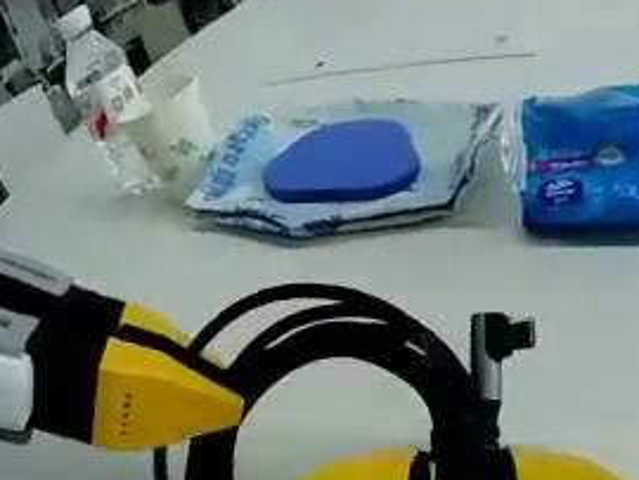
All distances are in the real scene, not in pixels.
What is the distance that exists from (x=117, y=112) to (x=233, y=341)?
9.95 inches

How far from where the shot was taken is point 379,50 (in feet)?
1.679

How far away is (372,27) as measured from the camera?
0.590 m

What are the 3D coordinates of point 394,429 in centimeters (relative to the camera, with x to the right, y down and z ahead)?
(2.7, 7.6, 19.1)

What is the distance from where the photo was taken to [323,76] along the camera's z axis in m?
0.505

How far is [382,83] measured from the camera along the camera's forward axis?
1.439ft

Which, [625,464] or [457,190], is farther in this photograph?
[457,190]

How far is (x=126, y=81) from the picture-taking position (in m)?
0.410

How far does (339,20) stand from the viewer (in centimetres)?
67.0

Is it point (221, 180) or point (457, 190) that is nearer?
point (457, 190)

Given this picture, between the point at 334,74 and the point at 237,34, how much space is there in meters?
0.420

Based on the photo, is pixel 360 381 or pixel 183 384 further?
pixel 360 381

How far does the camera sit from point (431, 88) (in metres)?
0.397

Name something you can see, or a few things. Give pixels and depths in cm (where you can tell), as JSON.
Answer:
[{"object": "coiled black cable", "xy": [327, 360]}, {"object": "clear bottle", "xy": [93, 91]}, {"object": "paper cup", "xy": [166, 121], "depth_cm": 36.0}, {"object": "flat wipes pack", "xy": [339, 164], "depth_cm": 32.7}]

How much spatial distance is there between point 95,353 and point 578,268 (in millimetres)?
201

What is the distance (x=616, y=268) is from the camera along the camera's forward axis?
20.0 centimetres

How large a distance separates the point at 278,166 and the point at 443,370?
9.60 inches

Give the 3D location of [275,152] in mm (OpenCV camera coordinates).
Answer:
(-34, -65, 377)
